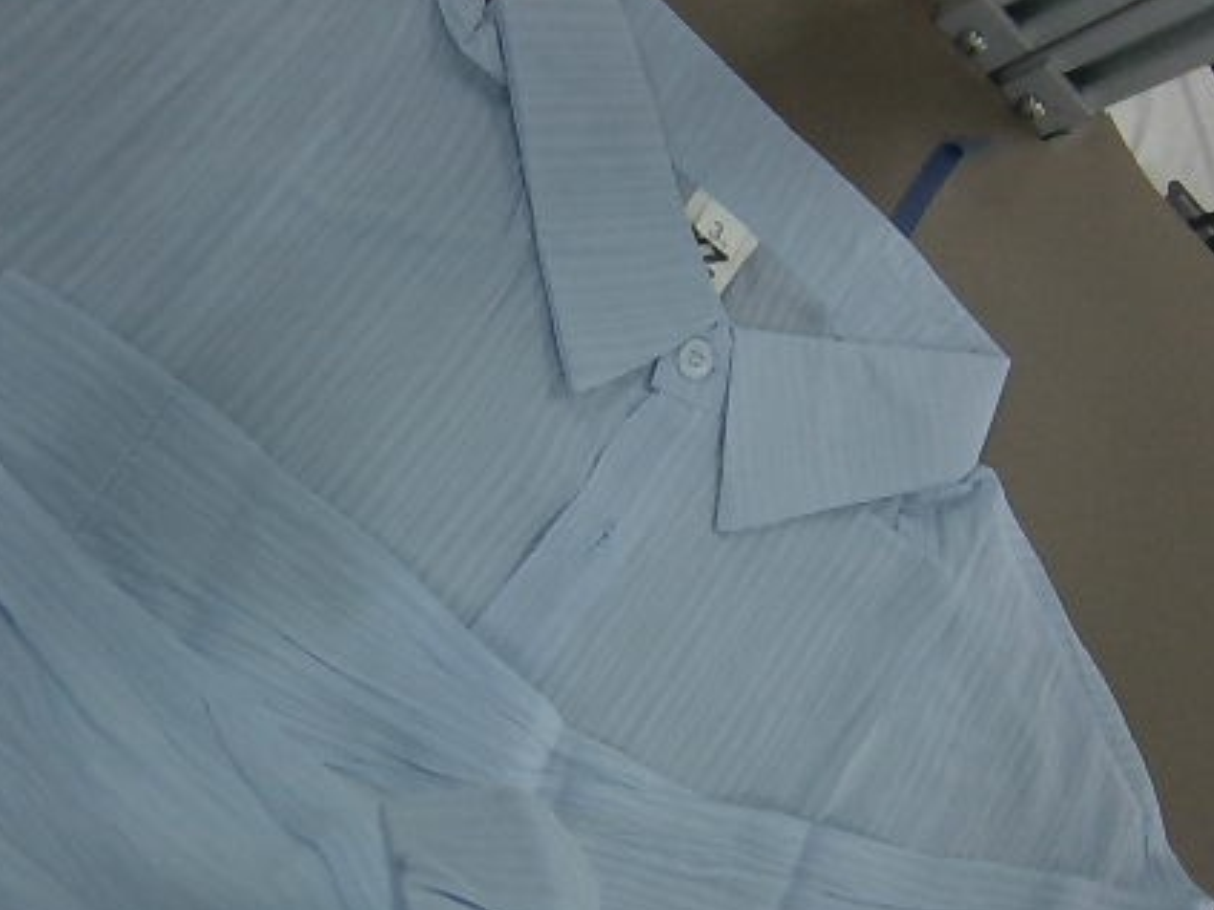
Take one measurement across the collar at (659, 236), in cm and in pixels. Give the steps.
True size ~ 18.1 cm
Opposite edges: (508, 88), (919, 490)
Size in the image = sqrt((919 - 508)**2 + (490 - 88)**2) = 575 px
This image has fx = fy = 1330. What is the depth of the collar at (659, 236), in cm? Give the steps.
Depth = focal length * true size / size in the image = 1330 * 18.1 / 575 = 41.9 cm
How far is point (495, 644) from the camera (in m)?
0.37
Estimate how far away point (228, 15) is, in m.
0.35
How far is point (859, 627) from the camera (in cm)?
42.7
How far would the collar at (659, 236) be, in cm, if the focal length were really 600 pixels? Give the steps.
Depth = focal length * true size / size in the image = 600 * 18.1 / 575 = 18.9 cm
